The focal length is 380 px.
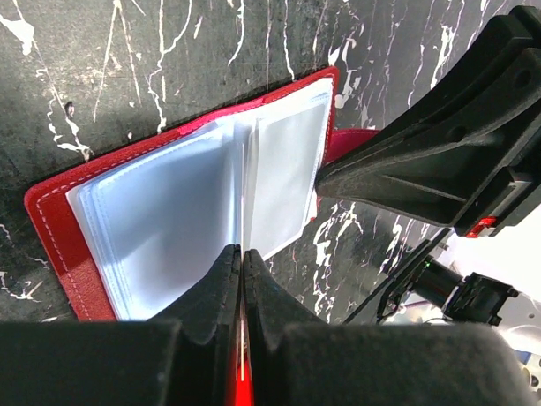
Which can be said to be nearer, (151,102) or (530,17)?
(151,102)

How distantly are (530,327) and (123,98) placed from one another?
0.55 metres

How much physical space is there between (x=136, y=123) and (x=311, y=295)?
9.93 inches

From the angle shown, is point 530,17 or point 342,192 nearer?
point 530,17

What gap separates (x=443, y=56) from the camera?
0.998 ft

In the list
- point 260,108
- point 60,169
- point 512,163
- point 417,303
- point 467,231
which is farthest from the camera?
point 417,303

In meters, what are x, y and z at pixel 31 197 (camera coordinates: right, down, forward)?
(-0.073, -0.002, 0.111)

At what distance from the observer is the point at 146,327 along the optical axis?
3.3cm

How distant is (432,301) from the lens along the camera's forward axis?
1.992 feet

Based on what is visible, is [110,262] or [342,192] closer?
[110,262]

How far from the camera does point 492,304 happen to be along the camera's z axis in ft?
1.75

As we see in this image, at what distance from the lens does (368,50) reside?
8.69 inches

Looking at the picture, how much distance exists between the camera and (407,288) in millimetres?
609

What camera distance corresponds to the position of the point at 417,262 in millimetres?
600

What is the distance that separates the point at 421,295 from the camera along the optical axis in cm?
61.5

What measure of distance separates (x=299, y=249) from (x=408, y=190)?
3.55 inches

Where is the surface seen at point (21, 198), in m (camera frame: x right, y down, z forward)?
(-0.078, -0.002, 0.114)

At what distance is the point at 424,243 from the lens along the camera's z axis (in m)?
0.58

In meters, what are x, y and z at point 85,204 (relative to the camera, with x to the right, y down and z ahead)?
(-0.062, 0.000, 0.123)

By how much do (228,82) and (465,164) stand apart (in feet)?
0.43

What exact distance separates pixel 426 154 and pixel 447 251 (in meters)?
0.62

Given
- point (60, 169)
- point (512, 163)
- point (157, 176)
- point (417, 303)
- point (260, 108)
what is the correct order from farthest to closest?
point (417, 303)
point (512, 163)
point (260, 108)
point (157, 176)
point (60, 169)
